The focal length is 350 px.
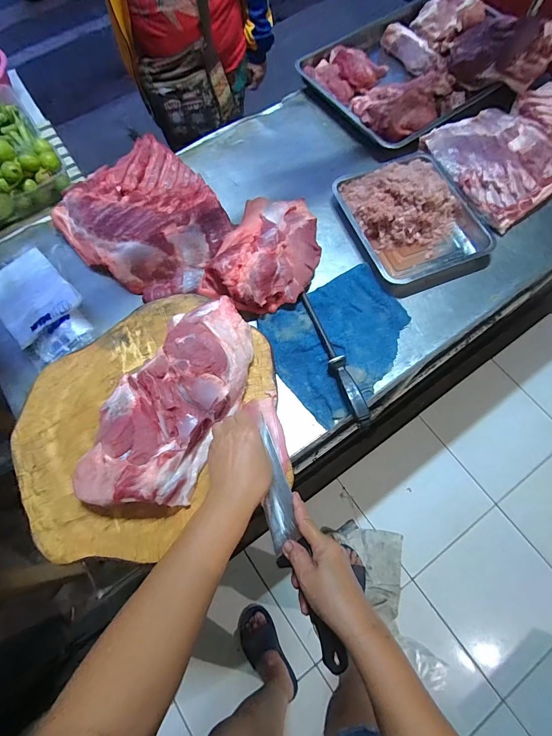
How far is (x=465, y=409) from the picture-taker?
1255mm

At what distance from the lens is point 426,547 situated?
1.114 meters

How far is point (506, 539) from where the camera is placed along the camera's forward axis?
112.2 centimetres

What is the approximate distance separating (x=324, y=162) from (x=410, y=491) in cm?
104.3

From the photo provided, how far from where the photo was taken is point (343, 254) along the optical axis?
0.762 metres

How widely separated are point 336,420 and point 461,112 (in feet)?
2.710

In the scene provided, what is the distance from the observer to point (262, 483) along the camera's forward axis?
1.347 ft

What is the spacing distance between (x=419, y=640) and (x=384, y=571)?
8.19 inches

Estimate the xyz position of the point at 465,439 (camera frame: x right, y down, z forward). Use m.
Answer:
(0.695, 0.264, 1.231)

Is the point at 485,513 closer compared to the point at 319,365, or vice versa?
the point at 319,365

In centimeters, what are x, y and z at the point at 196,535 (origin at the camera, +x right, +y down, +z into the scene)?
(-8.2, 17.5, 34.9)

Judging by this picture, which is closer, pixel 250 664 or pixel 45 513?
pixel 45 513

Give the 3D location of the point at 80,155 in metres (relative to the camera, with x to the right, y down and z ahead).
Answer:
(-1.034, -1.116, 1.929)

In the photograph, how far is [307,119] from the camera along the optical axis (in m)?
0.902

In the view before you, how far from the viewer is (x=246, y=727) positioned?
1.920ft

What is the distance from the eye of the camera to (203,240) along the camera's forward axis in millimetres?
727

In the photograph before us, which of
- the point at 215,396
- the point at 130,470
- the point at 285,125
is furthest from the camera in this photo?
the point at 285,125

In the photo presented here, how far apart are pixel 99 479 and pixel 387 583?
1.012 m

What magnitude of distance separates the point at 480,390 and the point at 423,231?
78.2 cm

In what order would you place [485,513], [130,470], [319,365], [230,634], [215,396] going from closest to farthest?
1. [130,470]
2. [215,396]
3. [319,365]
4. [230,634]
5. [485,513]

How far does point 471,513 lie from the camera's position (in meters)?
1.153

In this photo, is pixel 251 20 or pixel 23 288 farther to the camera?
pixel 251 20

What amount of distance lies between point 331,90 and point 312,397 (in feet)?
2.629
